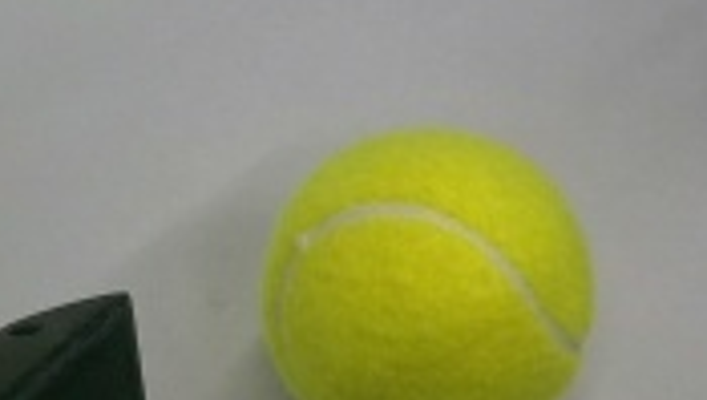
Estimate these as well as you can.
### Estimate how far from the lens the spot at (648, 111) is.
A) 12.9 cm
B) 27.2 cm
B) 27.2 cm

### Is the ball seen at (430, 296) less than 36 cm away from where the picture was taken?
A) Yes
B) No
A) Yes

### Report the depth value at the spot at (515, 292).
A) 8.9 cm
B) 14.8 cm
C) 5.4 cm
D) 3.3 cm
B) 14.8 cm

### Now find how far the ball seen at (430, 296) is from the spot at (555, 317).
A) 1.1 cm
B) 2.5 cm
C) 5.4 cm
B) 2.5 cm

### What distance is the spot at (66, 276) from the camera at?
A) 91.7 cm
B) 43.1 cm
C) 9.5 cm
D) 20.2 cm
D) 20.2 cm

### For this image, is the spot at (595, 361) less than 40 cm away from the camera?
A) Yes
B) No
A) Yes

